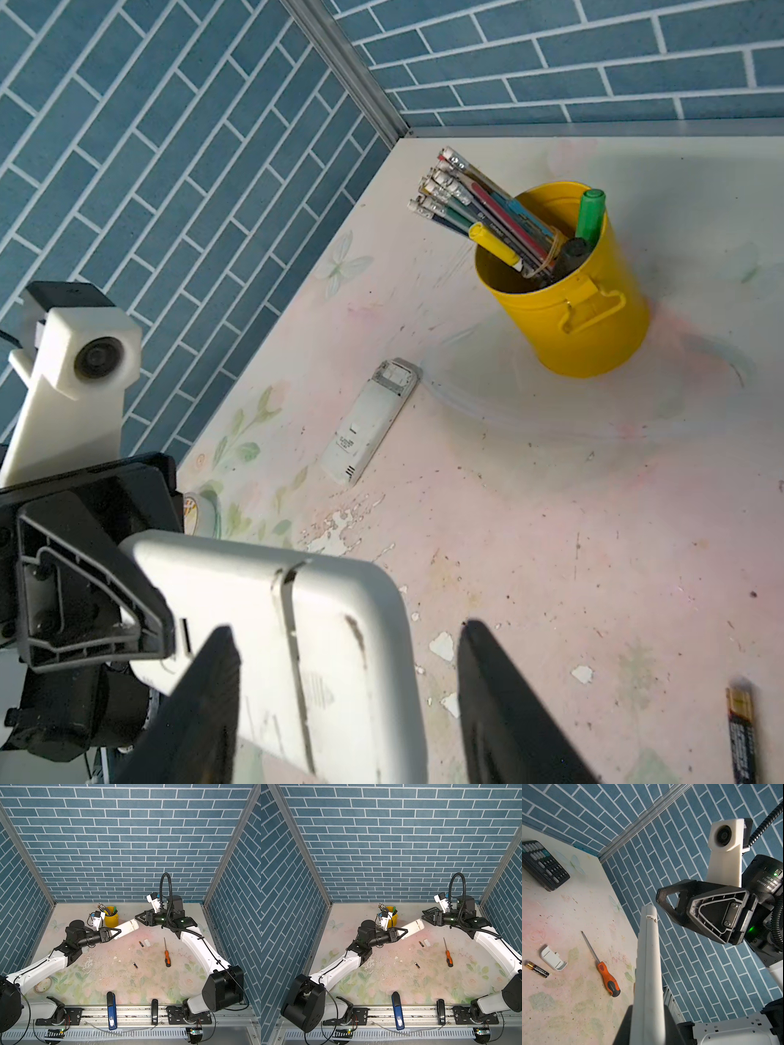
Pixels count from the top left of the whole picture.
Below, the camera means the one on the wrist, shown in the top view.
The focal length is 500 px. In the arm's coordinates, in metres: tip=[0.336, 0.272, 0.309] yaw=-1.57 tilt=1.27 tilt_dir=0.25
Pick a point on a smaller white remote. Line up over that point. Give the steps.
Smaller white remote: pixel (366, 422)
Spot straight below the gripper: (670, 758)
Gap right in the image ≈ -0.175 m
Gap up in the image ≈ 0.274 m
Image right, in the arm's axes = (cos(yaw), sin(yaw)) = (cos(-1.57), sin(-1.57)) = (0.001, -1.000)
Image up, in the arm's axes = (-sin(yaw), cos(yaw)) = (1.000, 0.001)
Move = gap right × image right + gap up × image up = -0.175 × (0.001, -1.000) + 0.274 × (1.000, 0.001) = (0.274, 0.175) m
Target = tip + move = (0.336, 0.272) + (0.274, 0.175) = (0.610, 0.447) m
Length of the move = √(0.274² + 0.175²) = 0.325 m
Lined up to begin with (within 0.02 m)? 0.325 ≥ 0.02, so no
